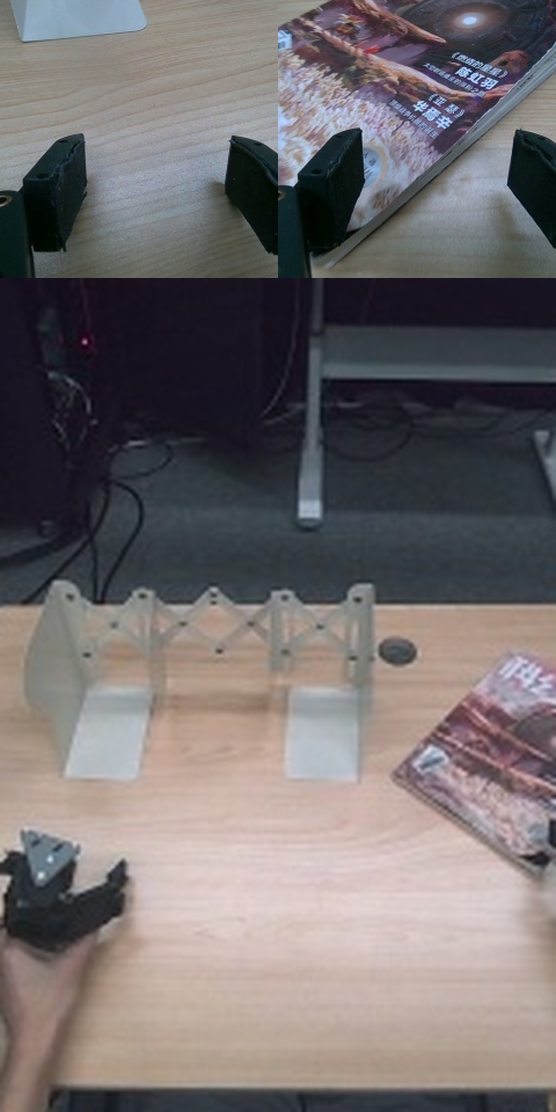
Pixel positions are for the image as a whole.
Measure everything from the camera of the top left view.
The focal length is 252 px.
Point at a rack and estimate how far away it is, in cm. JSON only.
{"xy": [78, 18], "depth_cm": 17.5}
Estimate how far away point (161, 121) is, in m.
0.13
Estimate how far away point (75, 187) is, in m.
0.08
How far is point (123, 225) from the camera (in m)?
0.10
